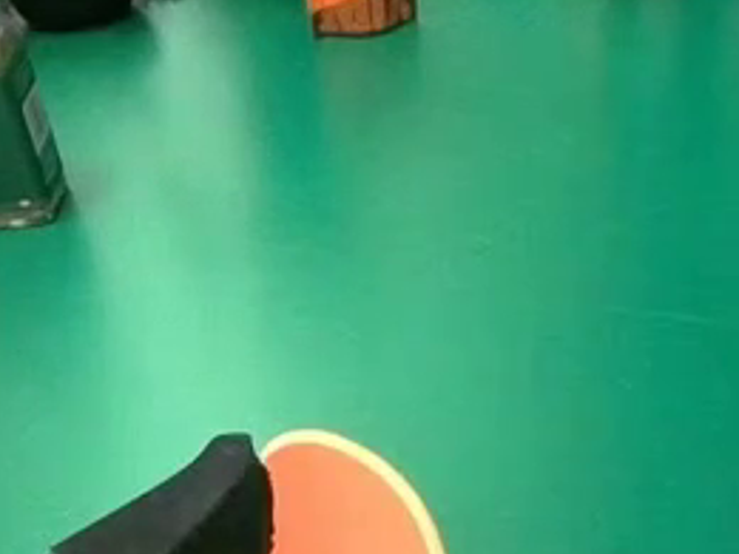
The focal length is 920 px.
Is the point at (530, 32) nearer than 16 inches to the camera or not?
No
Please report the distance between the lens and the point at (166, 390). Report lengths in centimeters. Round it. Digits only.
34
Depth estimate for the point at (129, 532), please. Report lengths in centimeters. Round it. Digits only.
8
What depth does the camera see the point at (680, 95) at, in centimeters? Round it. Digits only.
50
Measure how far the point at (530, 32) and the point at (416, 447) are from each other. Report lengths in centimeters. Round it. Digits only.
37
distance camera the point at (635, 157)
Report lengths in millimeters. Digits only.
451
